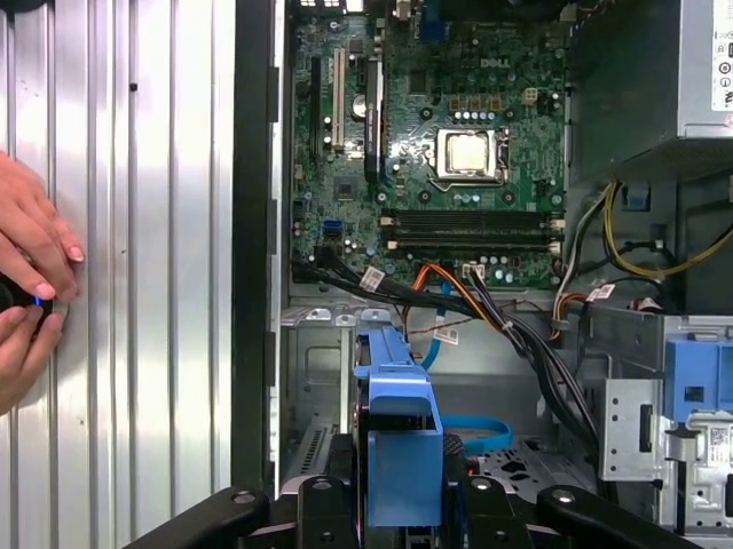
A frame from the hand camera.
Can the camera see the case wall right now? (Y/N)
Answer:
Y.
